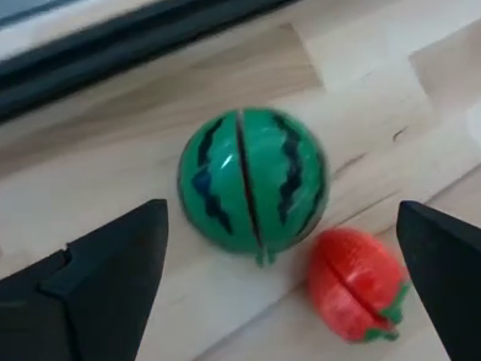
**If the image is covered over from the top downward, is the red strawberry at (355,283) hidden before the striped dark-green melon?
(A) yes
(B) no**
(B) no

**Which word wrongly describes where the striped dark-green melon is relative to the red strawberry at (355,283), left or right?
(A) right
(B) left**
(A) right

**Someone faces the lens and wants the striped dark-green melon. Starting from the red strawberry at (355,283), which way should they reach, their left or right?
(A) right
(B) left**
(A) right

